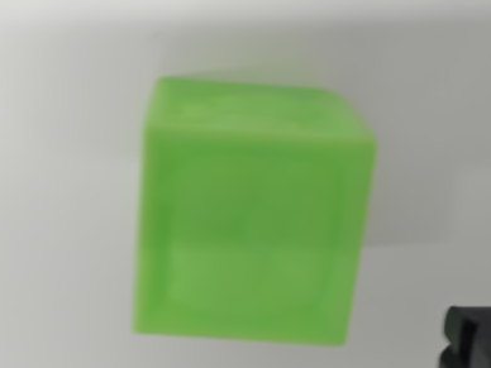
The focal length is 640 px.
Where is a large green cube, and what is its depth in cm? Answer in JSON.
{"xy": [257, 168], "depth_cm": 15.2}
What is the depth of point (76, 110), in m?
0.199
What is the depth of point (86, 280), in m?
0.213
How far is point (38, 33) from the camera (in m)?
0.193
